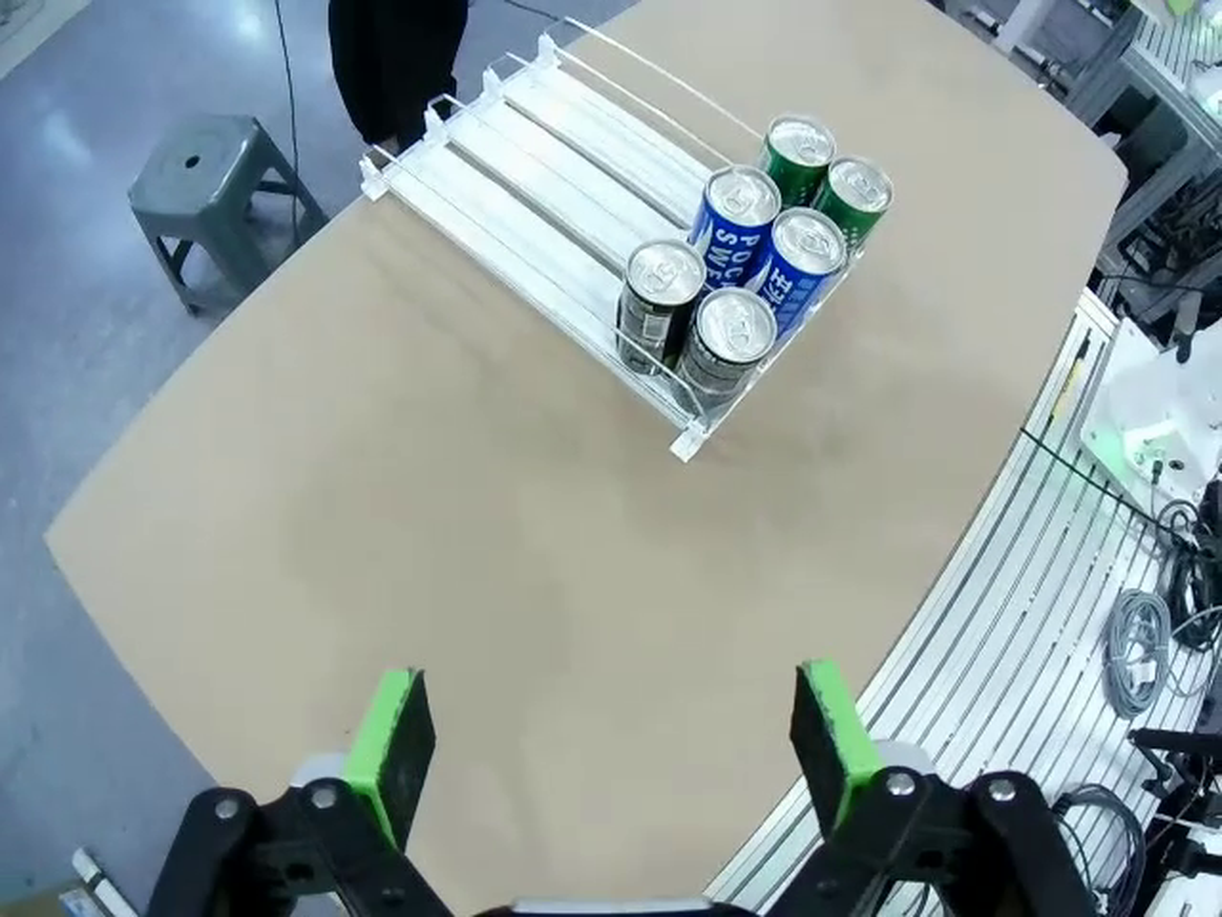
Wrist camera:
How wide is the dark can at pixel (x=663, y=277) where the fingers would close on it, in millimeters?
Around 46 millimeters.
Depth reading at the grey stool, in millimeters?
Around 1087 millimeters.
How far away from the viewer does the blue beverage can at pixel (x=739, y=201) sit, in millimeters?
Around 430 millimeters.
